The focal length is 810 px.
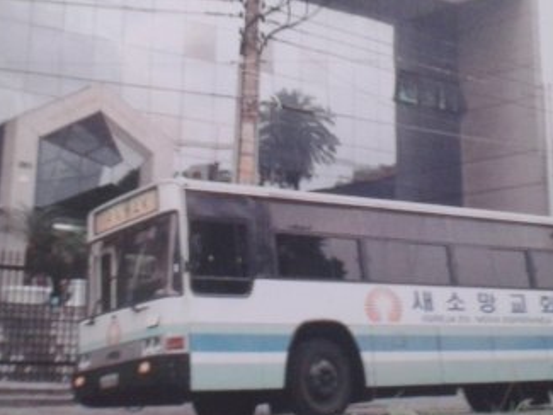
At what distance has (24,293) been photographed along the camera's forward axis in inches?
597

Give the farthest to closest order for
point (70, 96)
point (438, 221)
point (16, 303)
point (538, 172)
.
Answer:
point (538, 172) → point (70, 96) → point (16, 303) → point (438, 221)

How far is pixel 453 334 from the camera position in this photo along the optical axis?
1129 centimetres

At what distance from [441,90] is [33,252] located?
53.1 ft

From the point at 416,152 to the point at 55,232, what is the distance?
13328 mm

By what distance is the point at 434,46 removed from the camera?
97.6ft

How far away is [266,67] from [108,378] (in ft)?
54.1

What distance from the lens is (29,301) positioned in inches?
591

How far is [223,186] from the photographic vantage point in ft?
32.9

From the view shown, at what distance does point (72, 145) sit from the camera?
2224 cm

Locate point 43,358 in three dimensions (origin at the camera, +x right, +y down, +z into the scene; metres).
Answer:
(-4.25, 2.74, 14.98)

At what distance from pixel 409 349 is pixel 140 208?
398 centimetres

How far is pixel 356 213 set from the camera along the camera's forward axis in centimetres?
1096

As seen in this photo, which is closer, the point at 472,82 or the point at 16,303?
the point at 16,303

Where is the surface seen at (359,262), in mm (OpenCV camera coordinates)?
(1099, 724, 10731)

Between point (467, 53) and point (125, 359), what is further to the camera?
point (467, 53)

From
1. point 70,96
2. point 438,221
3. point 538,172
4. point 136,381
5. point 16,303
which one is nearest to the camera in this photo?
point 136,381

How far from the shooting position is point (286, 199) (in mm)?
10448

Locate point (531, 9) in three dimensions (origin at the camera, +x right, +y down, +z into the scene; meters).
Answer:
(9.03, -7.01, 28.44)

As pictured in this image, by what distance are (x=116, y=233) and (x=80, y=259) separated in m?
9.35

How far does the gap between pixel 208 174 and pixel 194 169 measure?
1.36ft

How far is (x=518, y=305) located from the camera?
39.7 feet

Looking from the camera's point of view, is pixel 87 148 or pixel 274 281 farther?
pixel 87 148
